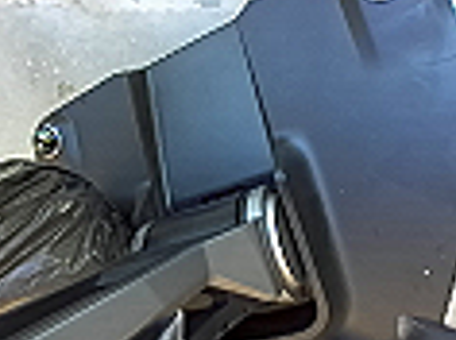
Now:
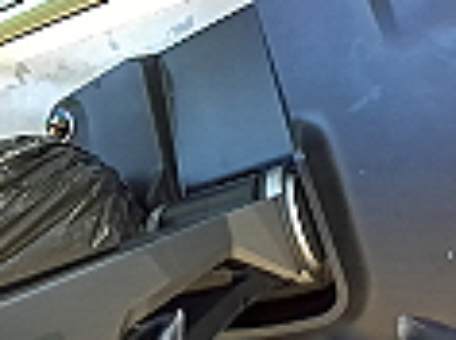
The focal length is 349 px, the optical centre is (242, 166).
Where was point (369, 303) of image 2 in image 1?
[349, 319]
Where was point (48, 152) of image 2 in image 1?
[30, 178]
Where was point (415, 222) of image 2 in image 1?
[392, 240]
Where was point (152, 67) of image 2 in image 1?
[139, 83]
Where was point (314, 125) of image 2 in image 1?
[295, 145]
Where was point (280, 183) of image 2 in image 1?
[260, 206]
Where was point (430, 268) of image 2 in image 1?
[407, 285]
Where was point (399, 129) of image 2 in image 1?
[377, 149]
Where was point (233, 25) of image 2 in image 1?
[218, 43]
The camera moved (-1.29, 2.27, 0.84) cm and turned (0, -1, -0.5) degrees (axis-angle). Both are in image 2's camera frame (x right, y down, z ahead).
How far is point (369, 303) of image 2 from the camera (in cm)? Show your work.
Match in image 1: (349, 319)
Lens distortion: small
With the camera's turn undone = (349, 319) rotated by (0, 1, 0.5) degrees = (354, 321)
Disparity in y = 321 - 303 = 18 px
Pixels from centre = 321 - 166 = 155 px
Depth = (focal length × move down - pixels from centre × move ahead) / disparity = (349 × 2.27 - 155 × 0.84) / 18 = (792.23 - 130.2) / 18 = 662.03 / 18 = 36.8 cm
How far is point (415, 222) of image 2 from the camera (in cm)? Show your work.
Match in image 1: (392, 240)
Lens distortion: small
With the camera's turn undone = (392, 240) rotated by (0, 1, 0.5) degrees = (399, 242)
Disparity in y = 242 - 222 = 20 px
Pixels from centre = 242 - 166 = 76 px
Depth = (focal length × move down - pixels from centre × move ahead) / disparity = (349 × 2.27 - 76 × 0.84) / 20 = (792.23 - 63.84) / 20 = 728.39 / 20 = 36.4 cm
